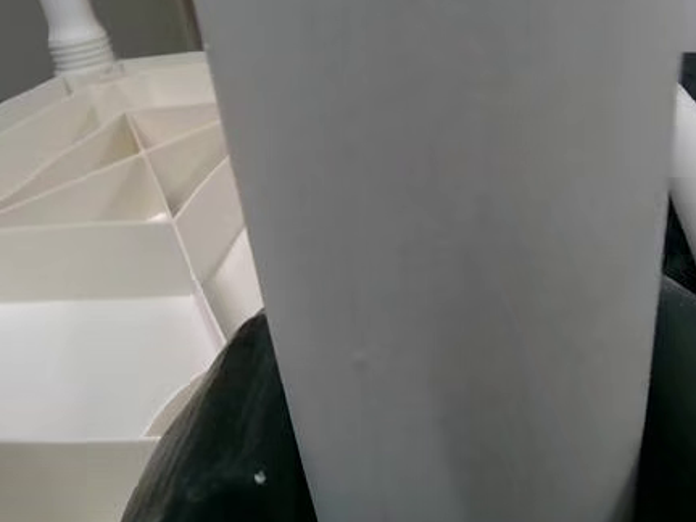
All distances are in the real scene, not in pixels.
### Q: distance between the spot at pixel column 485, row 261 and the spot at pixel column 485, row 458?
0.017 metres.

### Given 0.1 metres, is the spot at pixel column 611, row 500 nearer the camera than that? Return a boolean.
True

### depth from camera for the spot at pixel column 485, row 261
0.050 metres.

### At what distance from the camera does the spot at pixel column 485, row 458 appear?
0.054 metres.

